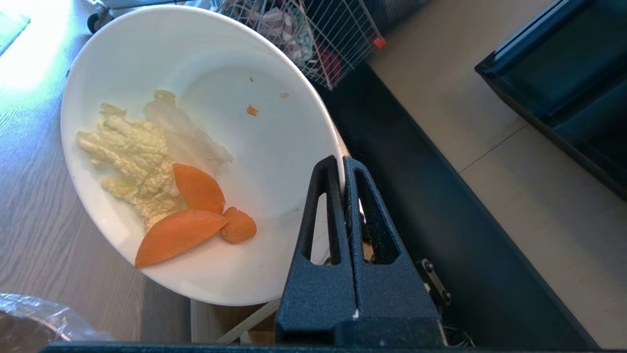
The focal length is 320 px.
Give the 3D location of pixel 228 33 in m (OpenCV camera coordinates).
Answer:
(-0.035, -0.057, 0.124)

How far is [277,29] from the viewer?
0.832m

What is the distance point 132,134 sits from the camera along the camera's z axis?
0.155 meters

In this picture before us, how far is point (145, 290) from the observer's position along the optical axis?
0.727 m

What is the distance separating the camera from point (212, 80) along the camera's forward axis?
0.155 meters

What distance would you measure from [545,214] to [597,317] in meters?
0.204

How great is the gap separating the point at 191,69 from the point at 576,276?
29.94 inches

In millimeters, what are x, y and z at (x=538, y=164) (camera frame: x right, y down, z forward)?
(498, -31, 704)

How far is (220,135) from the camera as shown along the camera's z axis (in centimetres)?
16.9

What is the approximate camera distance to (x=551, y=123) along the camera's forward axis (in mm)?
610

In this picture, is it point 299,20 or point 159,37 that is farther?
point 299,20

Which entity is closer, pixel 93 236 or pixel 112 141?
pixel 112 141

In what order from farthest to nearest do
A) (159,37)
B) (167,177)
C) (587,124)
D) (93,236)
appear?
(93,236) → (587,124) → (167,177) → (159,37)

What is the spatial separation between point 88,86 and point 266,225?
10.4 cm

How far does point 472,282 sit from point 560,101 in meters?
0.413

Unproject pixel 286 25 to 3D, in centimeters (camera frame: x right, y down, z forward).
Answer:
(-7.8, -40.3, 83.2)

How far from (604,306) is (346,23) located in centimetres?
87.2

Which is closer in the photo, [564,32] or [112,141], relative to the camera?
[112,141]

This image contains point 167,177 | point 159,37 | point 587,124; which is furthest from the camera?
point 587,124

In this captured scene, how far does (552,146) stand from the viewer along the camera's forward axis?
2.290ft

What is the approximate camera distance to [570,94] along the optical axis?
583 mm

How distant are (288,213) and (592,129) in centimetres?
63.2

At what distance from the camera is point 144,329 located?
0.668 meters
